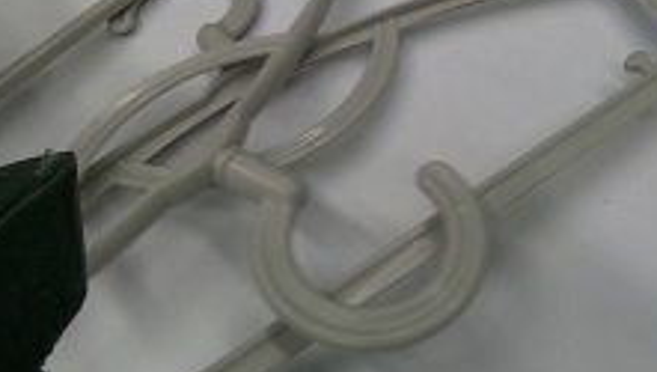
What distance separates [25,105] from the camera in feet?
0.83

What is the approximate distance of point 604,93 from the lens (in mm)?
240

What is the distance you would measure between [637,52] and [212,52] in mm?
168

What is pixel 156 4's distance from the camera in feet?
0.92

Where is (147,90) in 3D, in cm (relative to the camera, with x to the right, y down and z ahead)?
(-7.1, -3.7, 25.0)

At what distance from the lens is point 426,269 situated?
0.21m

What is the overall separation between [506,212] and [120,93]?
15.3cm

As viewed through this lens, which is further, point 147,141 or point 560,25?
point 560,25

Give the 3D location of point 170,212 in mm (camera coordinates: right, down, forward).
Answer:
(-54, 9, 223)

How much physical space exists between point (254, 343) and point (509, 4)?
175mm

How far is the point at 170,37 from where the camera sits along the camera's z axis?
269 mm

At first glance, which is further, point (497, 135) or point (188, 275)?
point (497, 135)

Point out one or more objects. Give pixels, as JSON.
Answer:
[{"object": "hanger hook", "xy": [373, 325]}]

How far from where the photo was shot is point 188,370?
19.5cm

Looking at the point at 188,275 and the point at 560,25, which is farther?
the point at 560,25

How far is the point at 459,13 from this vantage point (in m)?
0.27

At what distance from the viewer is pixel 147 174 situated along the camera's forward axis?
0.23 metres

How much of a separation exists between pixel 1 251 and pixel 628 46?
247mm
